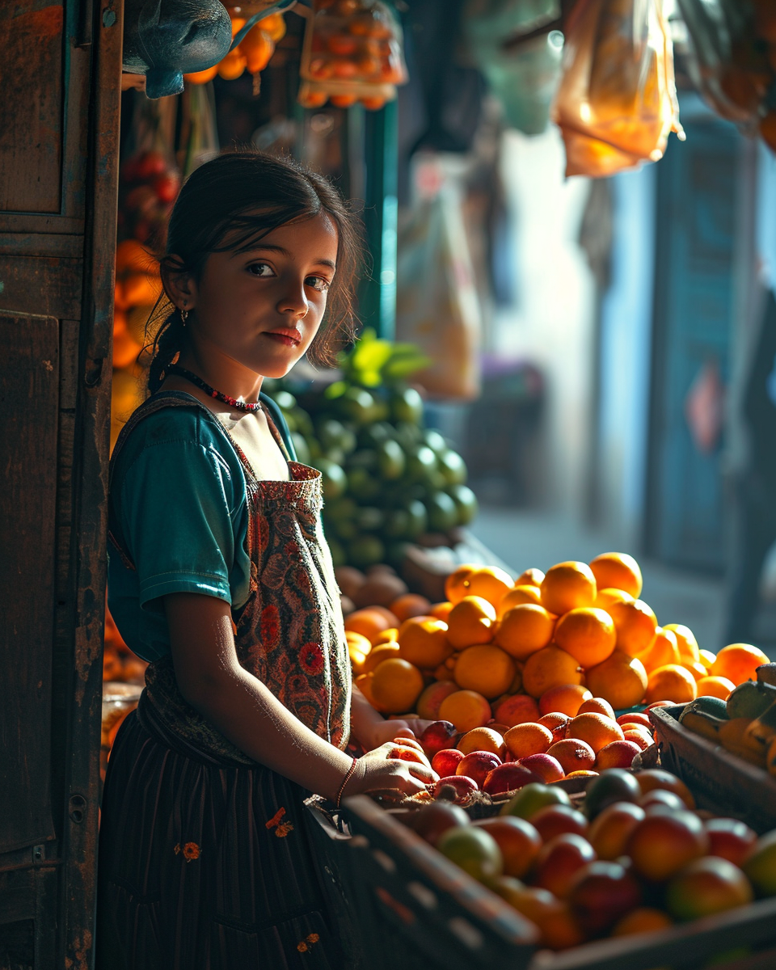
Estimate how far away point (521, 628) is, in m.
2.105
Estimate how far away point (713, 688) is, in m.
2.006
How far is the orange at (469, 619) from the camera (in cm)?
218.8
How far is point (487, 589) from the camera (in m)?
2.416
